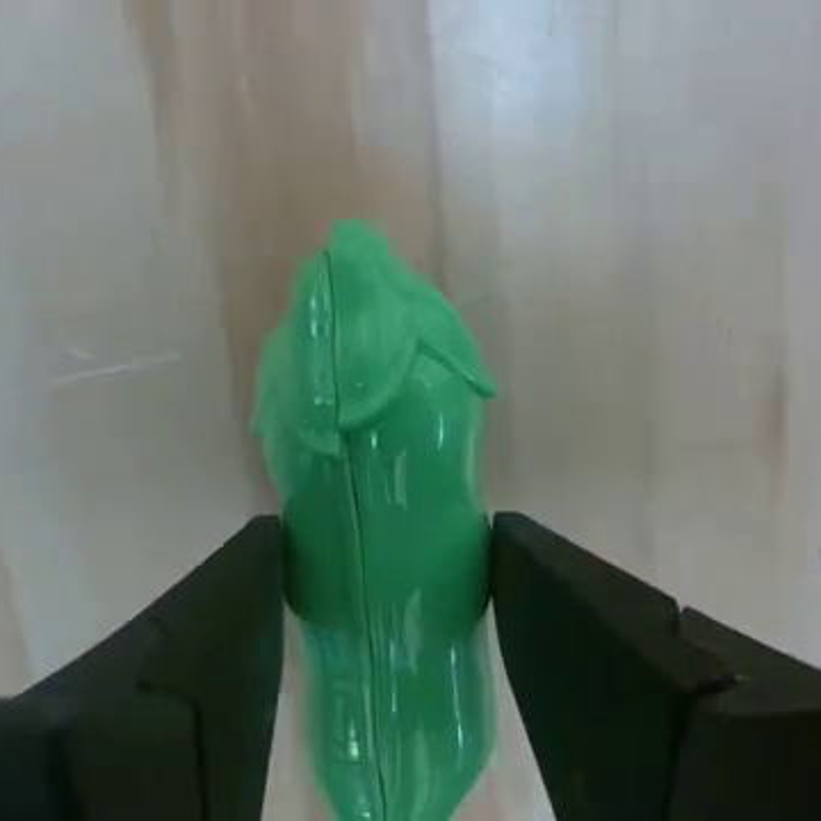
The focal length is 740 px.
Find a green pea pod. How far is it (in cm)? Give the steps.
Position in the image: (372, 375)
Edges: (286, 521), (487, 520)
Apparent span = √((487 − 286)² + (521 − 520)²) = 201 px
Actual span ≈ 2.7 cm
Distance from the camera = focal length × actual span ÷ apparent span = 740 × 2.7 ÷ 201 = 9.9 cm
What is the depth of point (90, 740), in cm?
3.8
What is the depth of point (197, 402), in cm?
11.9
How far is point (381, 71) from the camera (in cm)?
10.6
